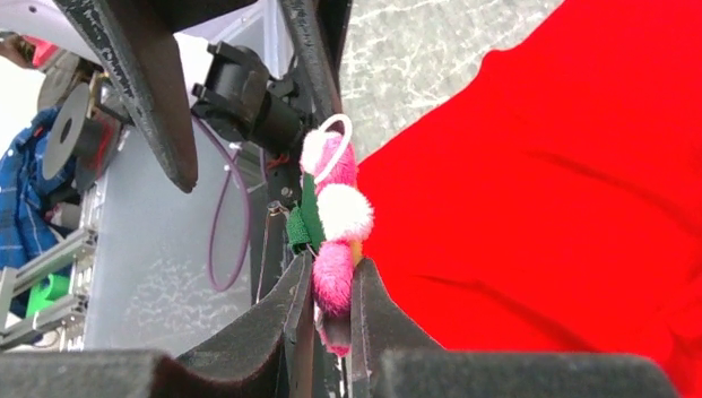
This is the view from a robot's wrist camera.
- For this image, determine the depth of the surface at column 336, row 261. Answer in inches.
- 4.9 inches
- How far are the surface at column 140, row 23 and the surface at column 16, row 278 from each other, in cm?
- 101.5 centimeters
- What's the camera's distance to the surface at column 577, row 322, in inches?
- 13.9 inches
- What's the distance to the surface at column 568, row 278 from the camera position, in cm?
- 36.6 centimeters
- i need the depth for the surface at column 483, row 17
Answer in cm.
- 50.4 centimeters
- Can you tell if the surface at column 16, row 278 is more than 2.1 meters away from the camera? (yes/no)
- no
